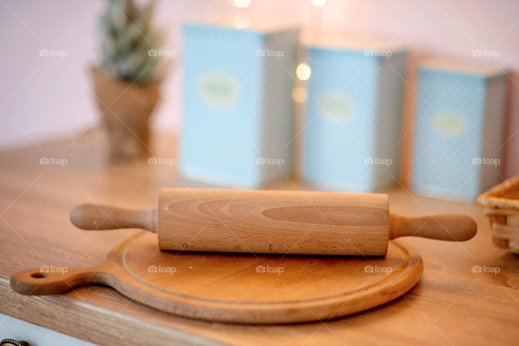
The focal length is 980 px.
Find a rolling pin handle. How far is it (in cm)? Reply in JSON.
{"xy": [433, 227], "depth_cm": 91.6}
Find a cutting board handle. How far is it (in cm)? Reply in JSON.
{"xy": [54, 279], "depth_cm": 86.3}
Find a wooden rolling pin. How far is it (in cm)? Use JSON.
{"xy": [274, 220], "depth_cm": 90.9}
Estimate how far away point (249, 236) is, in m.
0.910
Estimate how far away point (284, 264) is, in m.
0.908
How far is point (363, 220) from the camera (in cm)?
90.6
